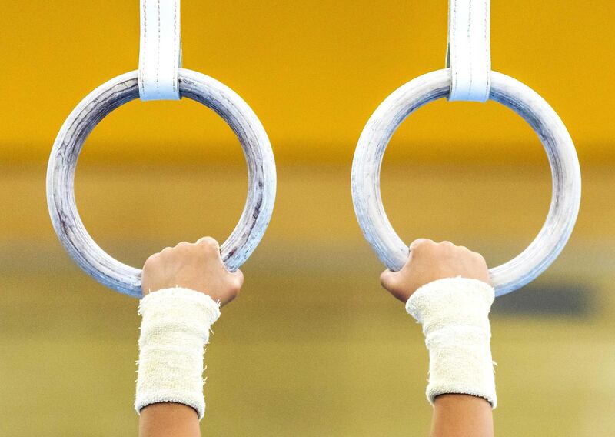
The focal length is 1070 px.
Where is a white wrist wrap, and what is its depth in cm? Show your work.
Position in the image: (173, 348)
Edges: (165, 401), (182, 289)
Size in the image = sqrt((182 - 165)^2 + (401 - 289)^2) = 113 px
Physical size ≈ 11.3 cm
Distance from the camera = focal length * physical size / size in the image = 1070 * 11.3 / 113 = 107.0 cm
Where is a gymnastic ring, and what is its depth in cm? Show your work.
Position in the image: (514, 102)
Edges: (356, 150), (579, 196)
Size in the image = sqrt((579 - 356)^2 + (196 - 150)^2) = 228 px
Physical size ≈ 24.1 cm
Distance from the camera = focal length * physical size / size in the image = 1070 * 24.1 / 228 = 113.1 cm
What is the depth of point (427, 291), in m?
1.093
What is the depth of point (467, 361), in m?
1.055
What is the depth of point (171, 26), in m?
1.108
